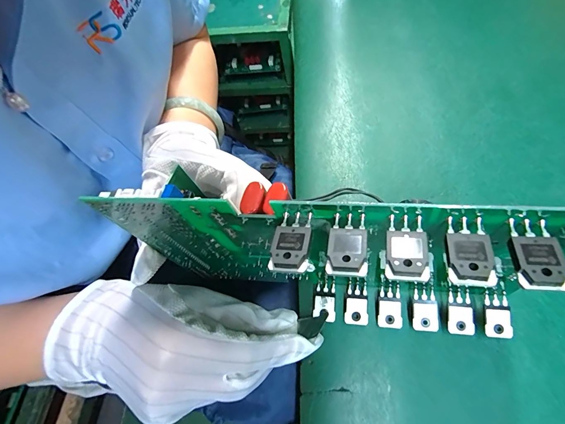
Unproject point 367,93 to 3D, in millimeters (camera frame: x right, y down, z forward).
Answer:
(91, -125, 330)

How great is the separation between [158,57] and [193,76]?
0.236ft

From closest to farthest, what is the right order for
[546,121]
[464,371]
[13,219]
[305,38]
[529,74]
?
[464,371], [13,219], [546,121], [529,74], [305,38]

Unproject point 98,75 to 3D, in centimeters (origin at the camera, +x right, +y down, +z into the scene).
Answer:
(-12.7, -9.6, 24.0)

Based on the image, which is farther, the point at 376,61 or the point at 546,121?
the point at 376,61

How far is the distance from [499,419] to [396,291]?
97 millimetres

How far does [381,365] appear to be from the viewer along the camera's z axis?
0.21 meters

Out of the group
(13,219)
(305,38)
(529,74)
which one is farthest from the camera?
(305,38)

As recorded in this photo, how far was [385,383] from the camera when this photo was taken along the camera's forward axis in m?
0.21

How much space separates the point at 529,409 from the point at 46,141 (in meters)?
0.35

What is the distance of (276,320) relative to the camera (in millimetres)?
222

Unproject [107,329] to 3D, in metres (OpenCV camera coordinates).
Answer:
(-0.103, 0.070, 0.203)

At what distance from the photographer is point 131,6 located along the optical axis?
0.796 feet

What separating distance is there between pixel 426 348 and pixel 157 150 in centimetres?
24.8

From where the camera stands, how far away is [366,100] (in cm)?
32.7

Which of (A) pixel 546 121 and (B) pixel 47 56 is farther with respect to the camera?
(A) pixel 546 121

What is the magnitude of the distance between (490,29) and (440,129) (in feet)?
0.59

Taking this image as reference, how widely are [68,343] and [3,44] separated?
0.17m

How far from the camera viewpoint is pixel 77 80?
23.4cm

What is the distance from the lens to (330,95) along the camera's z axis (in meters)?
0.34

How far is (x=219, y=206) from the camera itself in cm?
15.0

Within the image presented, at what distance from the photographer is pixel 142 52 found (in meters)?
0.26

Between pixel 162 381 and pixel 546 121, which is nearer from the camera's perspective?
pixel 162 381
